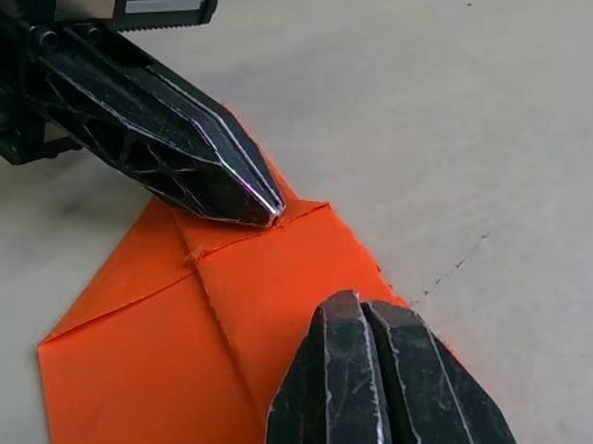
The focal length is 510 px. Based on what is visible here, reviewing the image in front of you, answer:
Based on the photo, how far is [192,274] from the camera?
12.6cm

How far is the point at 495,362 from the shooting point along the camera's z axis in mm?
100

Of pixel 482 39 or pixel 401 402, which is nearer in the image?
pixel 401 402

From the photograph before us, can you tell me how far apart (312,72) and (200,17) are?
5.1cm

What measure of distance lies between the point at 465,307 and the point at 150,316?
0.236 feet

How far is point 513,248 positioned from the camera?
12.1 centimetres

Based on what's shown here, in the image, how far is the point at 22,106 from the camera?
139 mm

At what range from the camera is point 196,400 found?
10.3 cm

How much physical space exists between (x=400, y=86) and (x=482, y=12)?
6.7 centimetres

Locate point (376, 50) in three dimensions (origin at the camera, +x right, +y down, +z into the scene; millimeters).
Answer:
(32, -68, 203)

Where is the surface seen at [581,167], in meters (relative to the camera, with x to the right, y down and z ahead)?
(0.079, -0.015, 0.138)

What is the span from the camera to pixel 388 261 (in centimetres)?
12.4

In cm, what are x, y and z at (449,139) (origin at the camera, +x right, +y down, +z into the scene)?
(4.7, -2.5, 15.5)

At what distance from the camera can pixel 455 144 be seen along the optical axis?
153 millimetres

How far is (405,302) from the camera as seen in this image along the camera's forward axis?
0.113 m

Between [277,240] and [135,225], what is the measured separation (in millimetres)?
46

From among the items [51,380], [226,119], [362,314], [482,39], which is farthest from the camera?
[482,39]

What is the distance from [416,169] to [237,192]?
53 mm

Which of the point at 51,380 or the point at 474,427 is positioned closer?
the point at 474,427

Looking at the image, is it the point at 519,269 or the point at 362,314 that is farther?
the point at 519,269

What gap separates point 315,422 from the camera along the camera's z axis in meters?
0.062

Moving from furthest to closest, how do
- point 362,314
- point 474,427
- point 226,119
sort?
point 226,119 > point 362,314 > point 474,427

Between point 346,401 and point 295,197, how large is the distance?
0.088m
